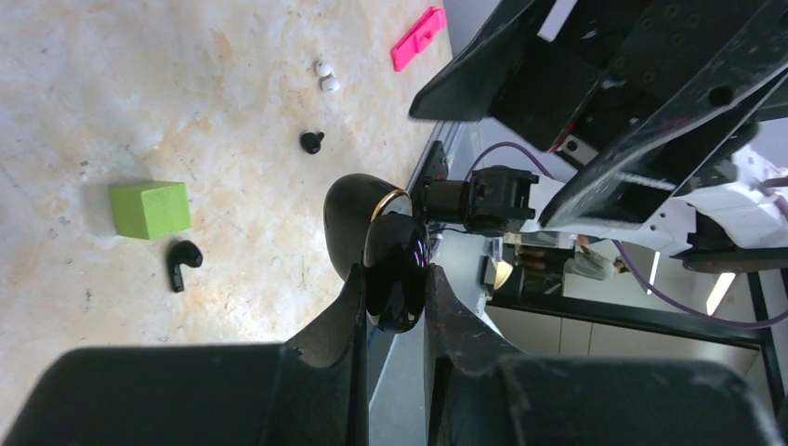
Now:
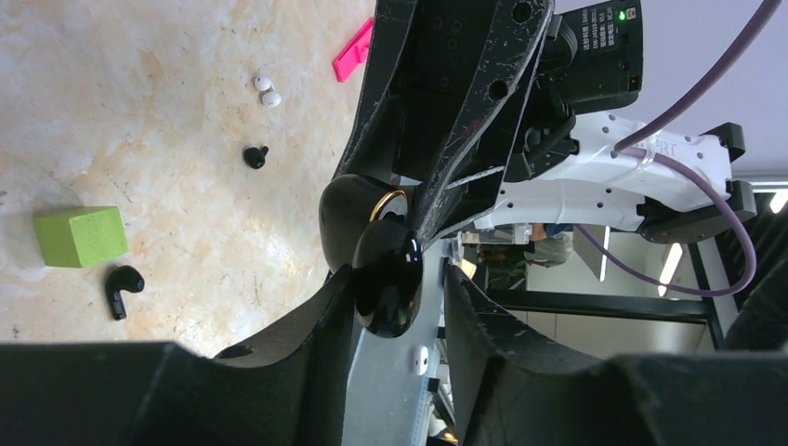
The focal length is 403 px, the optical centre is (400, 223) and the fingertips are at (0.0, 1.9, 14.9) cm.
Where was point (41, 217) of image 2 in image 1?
[116, 189]
